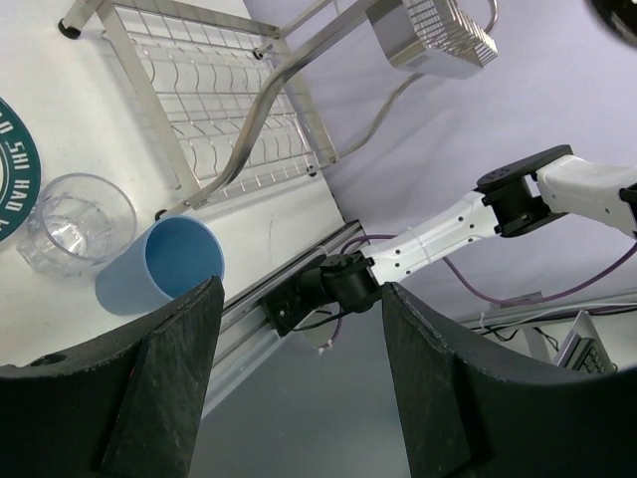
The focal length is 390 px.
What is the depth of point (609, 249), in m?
0.692
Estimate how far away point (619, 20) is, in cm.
58.3
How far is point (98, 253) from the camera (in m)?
0.425
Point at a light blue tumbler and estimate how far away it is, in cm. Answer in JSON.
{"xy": [177, 254], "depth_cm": 42.0}
